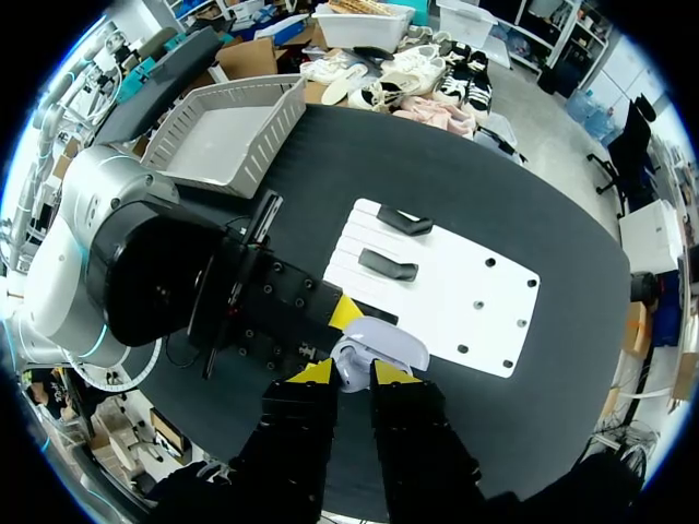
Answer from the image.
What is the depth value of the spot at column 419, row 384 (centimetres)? 8.9 centimetres
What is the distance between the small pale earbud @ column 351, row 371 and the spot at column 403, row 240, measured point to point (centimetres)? 21.2 centimetres
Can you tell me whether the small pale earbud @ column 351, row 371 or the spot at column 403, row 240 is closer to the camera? the small pale earbud @ column 351, row 371
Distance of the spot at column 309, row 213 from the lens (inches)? 12.5 inches
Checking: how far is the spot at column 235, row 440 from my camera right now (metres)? 0.275 metres
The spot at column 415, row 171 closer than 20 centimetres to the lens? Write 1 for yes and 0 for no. 0
